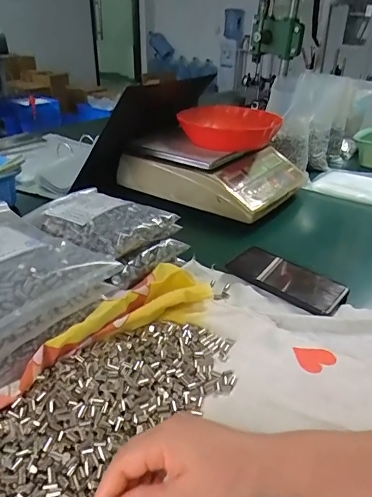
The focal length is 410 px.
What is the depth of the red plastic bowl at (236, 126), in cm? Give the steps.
Opposite edges: (176, 117), (281, 125)
Real size across the view ≈ 22.1 cm
Apparent size = √((281 − 176)² + (125 − 117)²) = 105 px
Distance from the camera = focal length × real size ÷ apparent size = 410 × 22.1 ÷ 105 = 86.3 cm
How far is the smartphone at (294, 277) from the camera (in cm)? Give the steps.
Opposite edges: (234, 258), (340, 306)
Real size across the view ≈ 16.5 cm
Apparent size = √((340 − 234)² + (306 − 258)²) = 116 px
Distance from the camera = focal length × real size ÷ apparent size = 410 × 16.5 ÷ 116 = 58.3 cm
